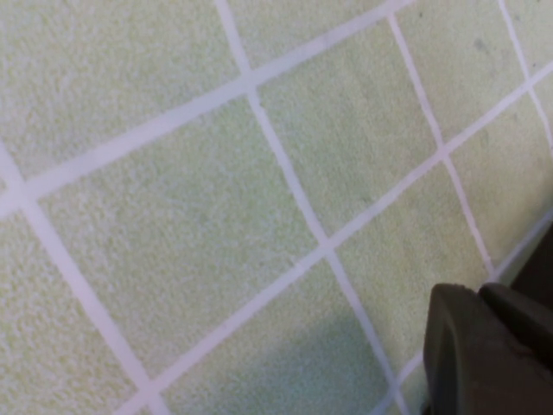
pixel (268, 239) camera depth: 0.11 m.
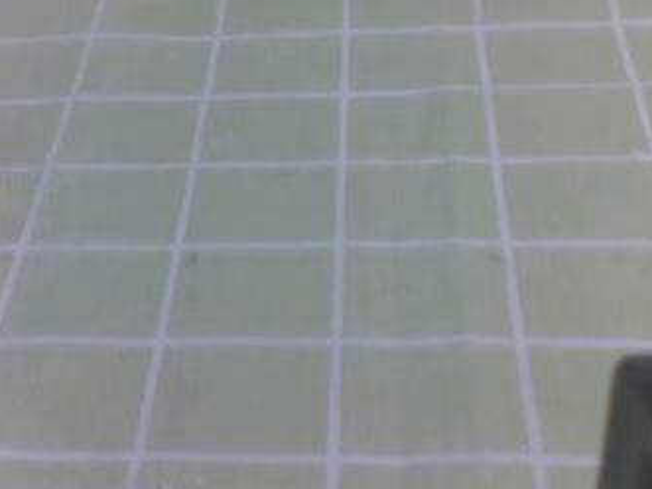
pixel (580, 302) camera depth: 0.34 m.
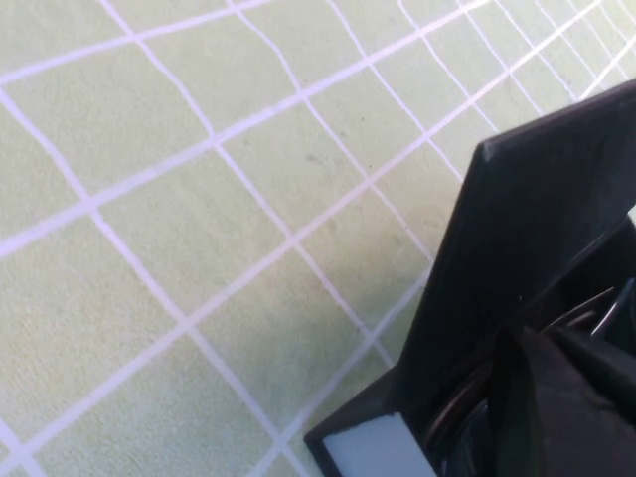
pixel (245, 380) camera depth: 0.16 m.
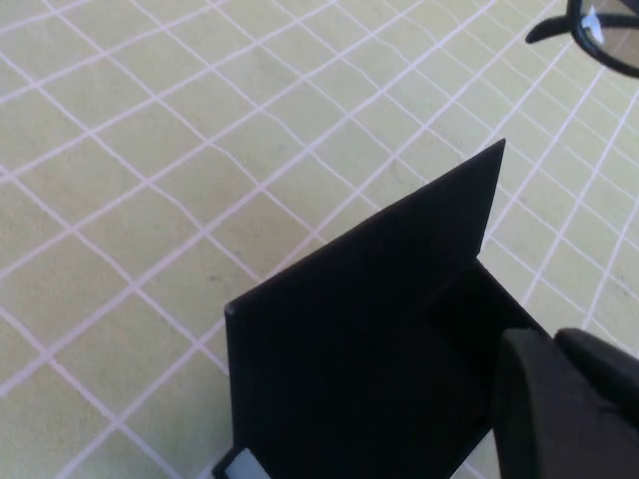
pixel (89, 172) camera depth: 0.30 m.
